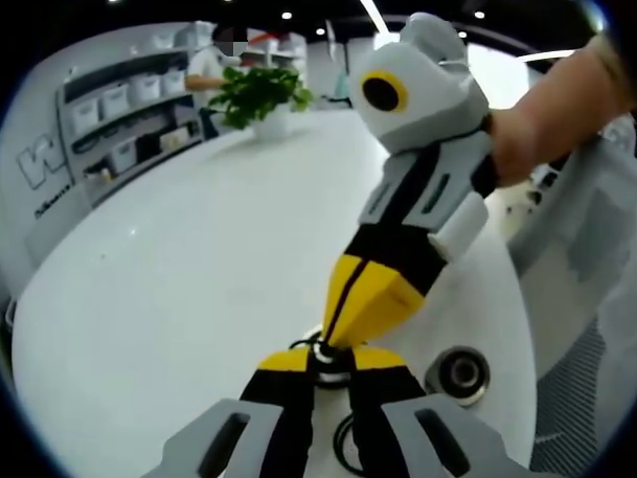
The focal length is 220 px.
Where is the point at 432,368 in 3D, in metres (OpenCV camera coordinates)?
(0.067, 0.077, 0.103)

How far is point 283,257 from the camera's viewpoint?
220 millimetres

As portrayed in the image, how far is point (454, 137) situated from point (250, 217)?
0.851ft

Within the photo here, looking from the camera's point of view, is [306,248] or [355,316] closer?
[355,316]

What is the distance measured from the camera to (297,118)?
1.209 m

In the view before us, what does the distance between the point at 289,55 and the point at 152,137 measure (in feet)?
9.369

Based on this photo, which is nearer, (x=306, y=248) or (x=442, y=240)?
(x=442, y=240)

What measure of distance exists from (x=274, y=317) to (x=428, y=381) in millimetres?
121

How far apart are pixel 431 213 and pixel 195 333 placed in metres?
0.190

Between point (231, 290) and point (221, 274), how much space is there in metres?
0.028

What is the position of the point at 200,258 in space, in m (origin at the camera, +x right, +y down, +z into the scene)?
(-0.137, 0.022, 0.232)

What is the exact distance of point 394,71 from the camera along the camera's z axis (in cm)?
8.7

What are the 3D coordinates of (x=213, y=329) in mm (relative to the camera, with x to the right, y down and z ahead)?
(-86, 74, 157)

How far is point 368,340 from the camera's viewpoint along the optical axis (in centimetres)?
14.1

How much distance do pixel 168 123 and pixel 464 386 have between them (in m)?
3.071

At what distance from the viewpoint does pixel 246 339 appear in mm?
150

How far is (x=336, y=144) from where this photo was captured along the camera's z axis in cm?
56.8

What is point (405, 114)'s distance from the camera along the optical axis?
0.106m

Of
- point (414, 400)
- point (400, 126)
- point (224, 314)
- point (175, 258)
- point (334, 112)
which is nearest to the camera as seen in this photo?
point (414, 400)

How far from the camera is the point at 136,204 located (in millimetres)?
441

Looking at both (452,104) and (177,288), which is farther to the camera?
(177,288)

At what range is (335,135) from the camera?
26.49 inches

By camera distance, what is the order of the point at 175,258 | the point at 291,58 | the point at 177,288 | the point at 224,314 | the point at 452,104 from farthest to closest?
the point at 291,58, the point at 175,258, the point at 177,288, the point at 224,314, the point at 452,104
